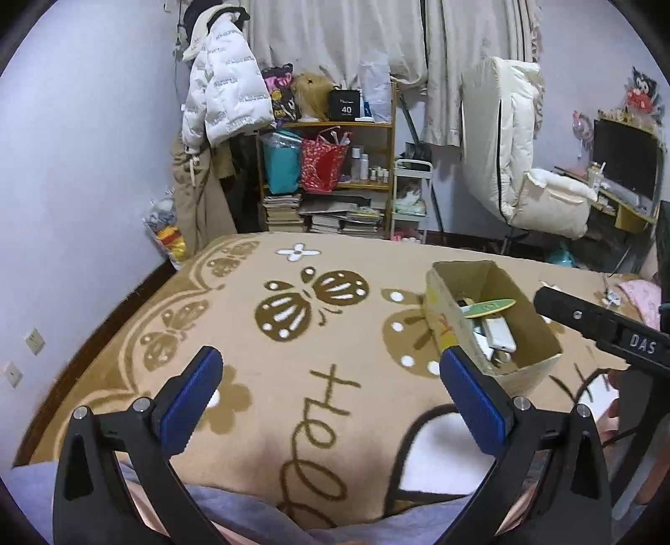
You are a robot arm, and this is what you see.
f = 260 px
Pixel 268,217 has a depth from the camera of 138 centimeters.
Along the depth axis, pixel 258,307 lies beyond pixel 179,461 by 27 centimeters.
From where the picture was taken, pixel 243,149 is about 129 centimeters away.
